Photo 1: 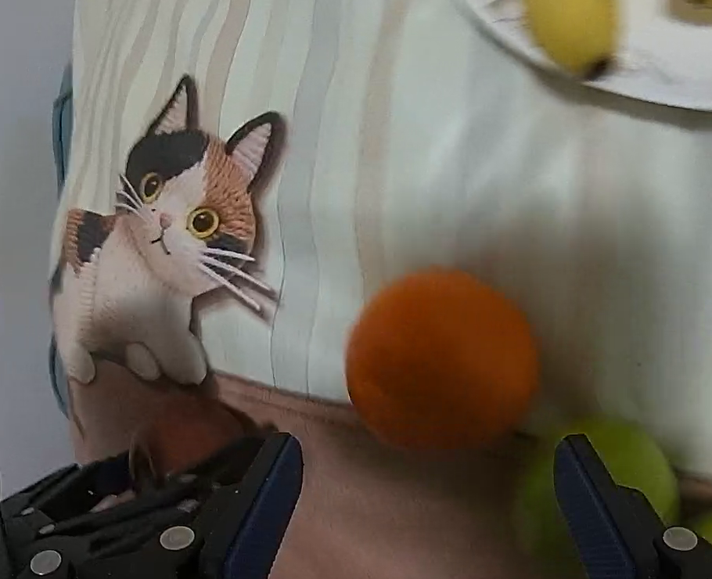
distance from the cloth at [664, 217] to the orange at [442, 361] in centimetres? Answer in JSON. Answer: {"value_cm": 8.3}
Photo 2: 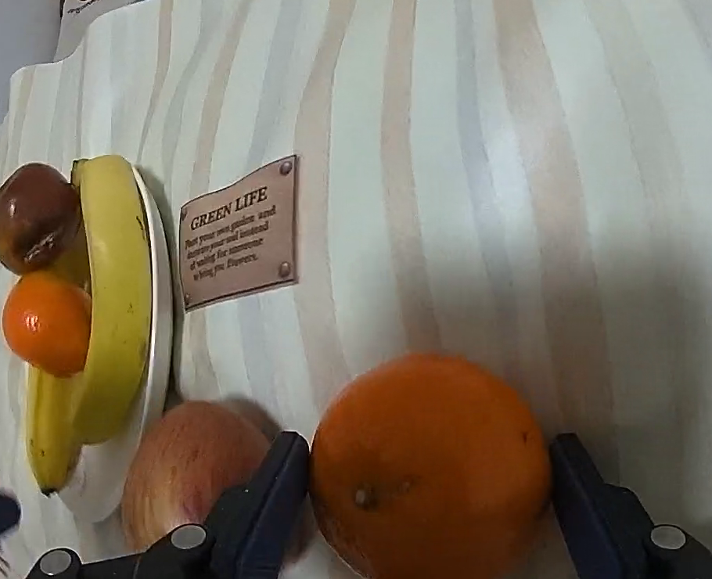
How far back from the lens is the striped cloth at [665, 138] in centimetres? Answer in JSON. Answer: {"value_cm": 9.0}
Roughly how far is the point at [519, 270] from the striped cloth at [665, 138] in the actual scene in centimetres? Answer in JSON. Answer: {"value_cm": 4.8}
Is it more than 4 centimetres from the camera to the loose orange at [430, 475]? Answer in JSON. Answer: {"value": true}
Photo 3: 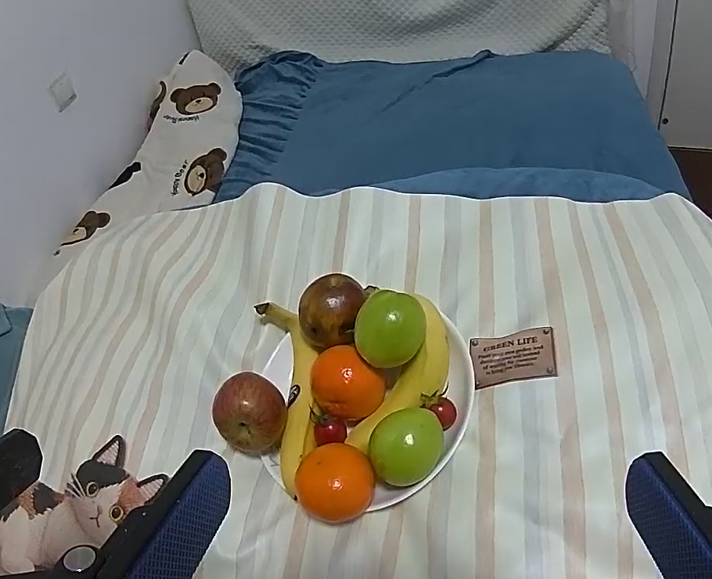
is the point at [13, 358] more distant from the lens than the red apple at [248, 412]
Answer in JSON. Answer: {"value": true}
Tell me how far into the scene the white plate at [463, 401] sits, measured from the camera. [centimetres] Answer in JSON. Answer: {"value_cm": 36.7}
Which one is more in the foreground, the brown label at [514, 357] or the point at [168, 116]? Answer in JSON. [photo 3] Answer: {"value": "brown label at [514, 357]"}
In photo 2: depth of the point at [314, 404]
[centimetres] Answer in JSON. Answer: {"value_cm": 14.2}
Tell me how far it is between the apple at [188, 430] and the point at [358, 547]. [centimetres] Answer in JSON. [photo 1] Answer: {"value_cm": 9.3}
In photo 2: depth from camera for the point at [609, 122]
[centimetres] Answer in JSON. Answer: {"value_cm": 10.0}
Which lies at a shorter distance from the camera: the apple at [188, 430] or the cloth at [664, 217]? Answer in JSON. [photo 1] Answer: {"value": "cloth"}
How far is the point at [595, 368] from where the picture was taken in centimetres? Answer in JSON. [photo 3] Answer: {"value_cm": 33.9}
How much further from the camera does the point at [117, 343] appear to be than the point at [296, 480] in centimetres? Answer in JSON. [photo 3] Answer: {"value_cm": 14.6}
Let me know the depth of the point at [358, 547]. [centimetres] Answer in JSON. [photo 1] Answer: {"value_cm": 17.0}
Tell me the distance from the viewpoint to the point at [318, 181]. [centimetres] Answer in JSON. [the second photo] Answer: {"value_cm": 15.4}
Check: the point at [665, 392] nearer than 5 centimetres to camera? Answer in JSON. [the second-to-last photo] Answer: {"value": false}
